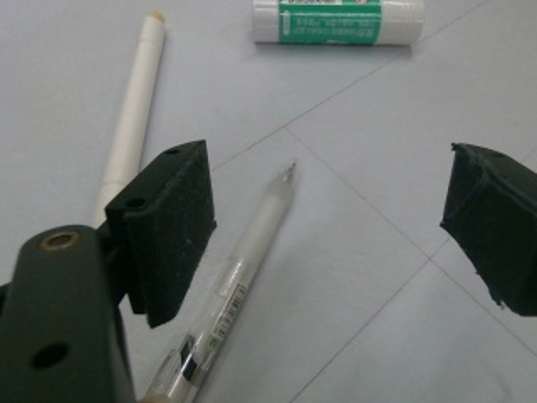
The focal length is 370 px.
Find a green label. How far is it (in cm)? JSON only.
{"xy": [338, 20], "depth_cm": 19.9}
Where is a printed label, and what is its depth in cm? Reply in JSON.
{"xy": [239, 289], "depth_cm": 13.2}
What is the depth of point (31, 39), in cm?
20.0
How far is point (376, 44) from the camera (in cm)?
21.5
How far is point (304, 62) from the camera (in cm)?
20.7
